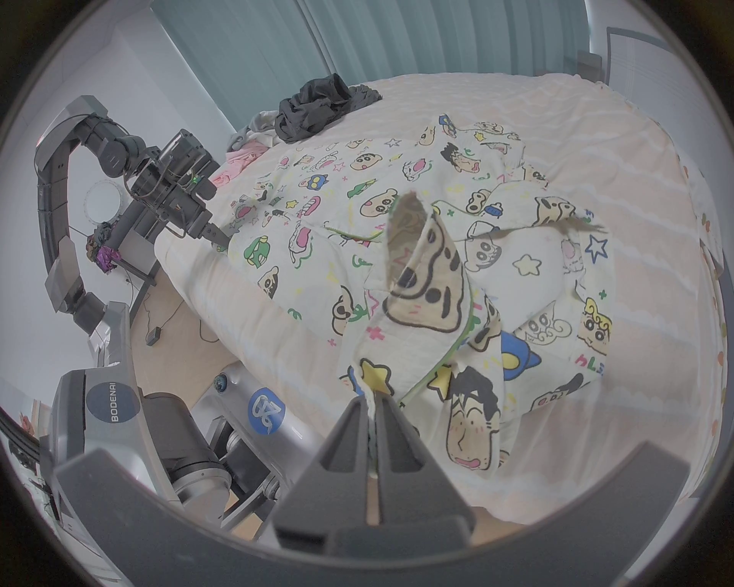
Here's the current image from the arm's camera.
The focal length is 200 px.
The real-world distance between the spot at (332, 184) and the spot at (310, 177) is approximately 7.1 centimetres.
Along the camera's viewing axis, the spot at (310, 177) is 32.5 centimetres out.
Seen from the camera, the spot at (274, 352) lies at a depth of 18.9 centimetres.
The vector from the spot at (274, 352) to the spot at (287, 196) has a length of 27.2 centimetres.
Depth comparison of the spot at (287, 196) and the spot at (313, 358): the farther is the spot at (287, 196).
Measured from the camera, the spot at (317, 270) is 18.8 centimetres away.
